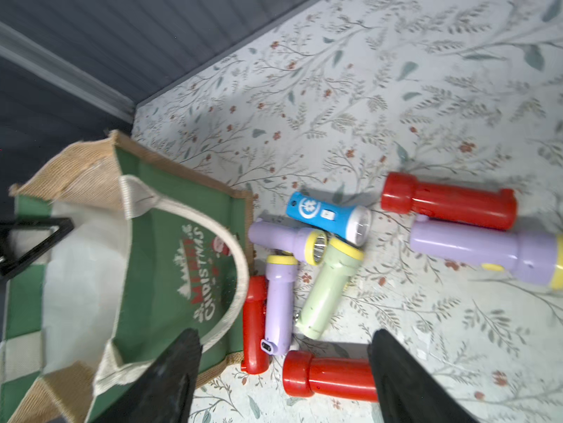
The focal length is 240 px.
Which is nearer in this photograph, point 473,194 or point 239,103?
point 473,194

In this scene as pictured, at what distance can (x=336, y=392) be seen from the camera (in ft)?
0.855

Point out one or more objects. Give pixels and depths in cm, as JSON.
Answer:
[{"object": "red flashlight", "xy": [329, 376], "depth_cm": 26.5}]

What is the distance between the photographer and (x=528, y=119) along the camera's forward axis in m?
0.245

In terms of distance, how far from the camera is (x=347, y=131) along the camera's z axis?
1.155 ft

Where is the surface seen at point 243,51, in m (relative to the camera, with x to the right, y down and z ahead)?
(-0.083, -0.329, 0.519)

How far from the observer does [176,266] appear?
25.9cm

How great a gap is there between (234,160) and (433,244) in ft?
1.165

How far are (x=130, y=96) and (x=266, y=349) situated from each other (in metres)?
0.797

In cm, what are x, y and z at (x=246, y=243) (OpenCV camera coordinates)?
(-5.9, 4.9, 39.7)

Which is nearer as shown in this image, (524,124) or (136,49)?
(524,124)

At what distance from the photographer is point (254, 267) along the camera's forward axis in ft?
1.280

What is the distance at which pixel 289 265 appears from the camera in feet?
1.045

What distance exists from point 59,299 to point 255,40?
0.537m

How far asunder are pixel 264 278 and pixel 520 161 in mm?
326

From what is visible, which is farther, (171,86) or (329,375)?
(171,86)

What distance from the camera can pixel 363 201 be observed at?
0.320 metres

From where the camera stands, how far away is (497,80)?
26.6cm
